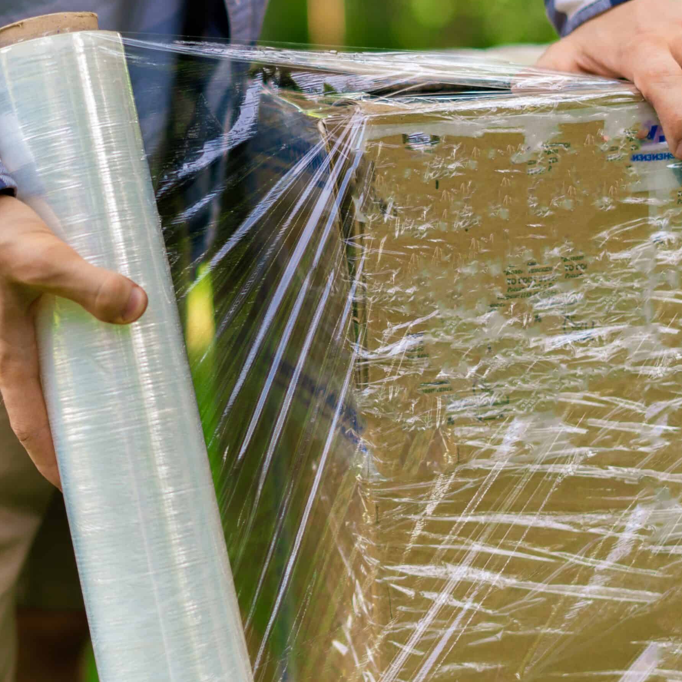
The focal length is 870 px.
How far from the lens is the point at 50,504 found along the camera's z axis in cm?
88

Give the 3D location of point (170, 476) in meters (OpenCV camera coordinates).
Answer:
(-0.10, 0.08, 0.50)

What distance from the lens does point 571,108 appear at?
0.57 meters

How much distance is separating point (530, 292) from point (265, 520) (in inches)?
9.7

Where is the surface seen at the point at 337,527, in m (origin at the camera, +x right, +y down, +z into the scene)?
(0.00, 0.13, 0.59)

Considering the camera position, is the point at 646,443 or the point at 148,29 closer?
the point at 646,443

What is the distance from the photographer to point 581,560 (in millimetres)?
602

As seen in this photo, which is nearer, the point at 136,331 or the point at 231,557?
the point at 136,331

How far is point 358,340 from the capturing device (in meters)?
0.55

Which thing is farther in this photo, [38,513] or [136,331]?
[38,513]

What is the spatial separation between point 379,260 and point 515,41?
10.2 feet

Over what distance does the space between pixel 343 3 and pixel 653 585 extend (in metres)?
3.03

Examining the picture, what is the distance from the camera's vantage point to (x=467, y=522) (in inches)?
23.0

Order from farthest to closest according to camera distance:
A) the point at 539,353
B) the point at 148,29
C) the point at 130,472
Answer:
1. the point at 148,29
2. the point at 539,353
3. the point at 130,472

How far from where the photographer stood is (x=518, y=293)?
0.57 meters

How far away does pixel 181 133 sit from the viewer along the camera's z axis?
25.5 inches

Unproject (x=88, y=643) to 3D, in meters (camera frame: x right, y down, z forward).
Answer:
(-0.30, 0.36, 1.04)

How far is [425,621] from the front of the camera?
1.91 ft

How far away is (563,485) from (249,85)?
0.36 meters

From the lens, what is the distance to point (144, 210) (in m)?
0.52

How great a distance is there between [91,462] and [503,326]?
0.27 metres

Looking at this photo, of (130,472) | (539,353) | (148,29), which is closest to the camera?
(130,472)

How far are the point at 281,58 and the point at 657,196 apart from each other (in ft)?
0.91
